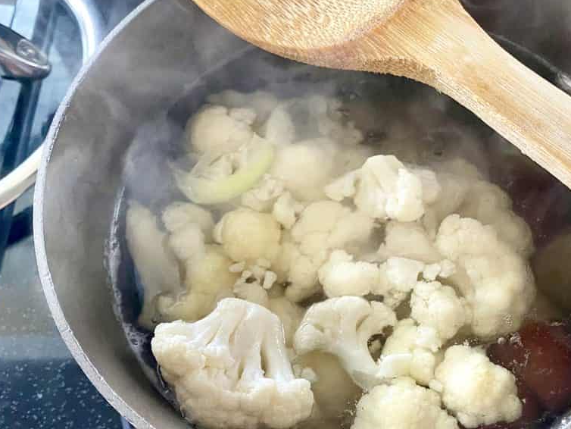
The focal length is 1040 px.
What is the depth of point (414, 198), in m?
0.35
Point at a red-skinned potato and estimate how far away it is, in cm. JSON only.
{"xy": [544, 364], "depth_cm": 35.3}
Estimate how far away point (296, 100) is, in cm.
39.5
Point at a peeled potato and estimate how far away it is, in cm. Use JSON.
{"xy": [324, 406], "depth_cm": 34.0}
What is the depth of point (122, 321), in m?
0.35
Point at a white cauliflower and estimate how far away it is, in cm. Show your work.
Pixel: (232, 370)
Endpoints: (157, 326), (308, 415)
Apparent span = √((308 - 157)² + (415 - 326)²) = 175 px
Actual span ≈ 5.4 cm
Depth = focal length · actual span / apparent span = 1040 · 5.4 / 175 = 32.1 cm
